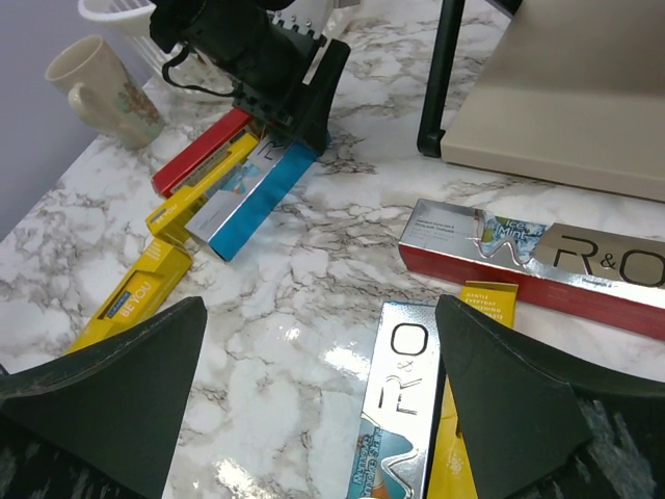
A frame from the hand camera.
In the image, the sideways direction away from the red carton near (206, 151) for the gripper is right.
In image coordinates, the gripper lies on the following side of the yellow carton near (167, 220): right.
